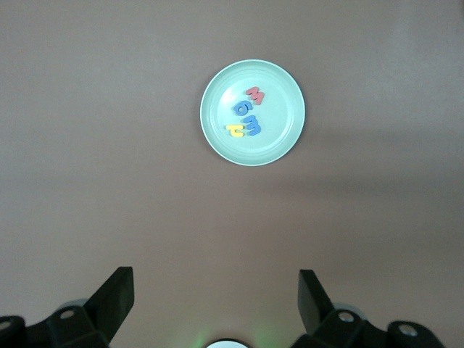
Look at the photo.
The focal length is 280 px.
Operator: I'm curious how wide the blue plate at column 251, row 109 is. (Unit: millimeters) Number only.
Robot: 198
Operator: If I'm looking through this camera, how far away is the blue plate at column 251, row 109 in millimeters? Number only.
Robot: 551
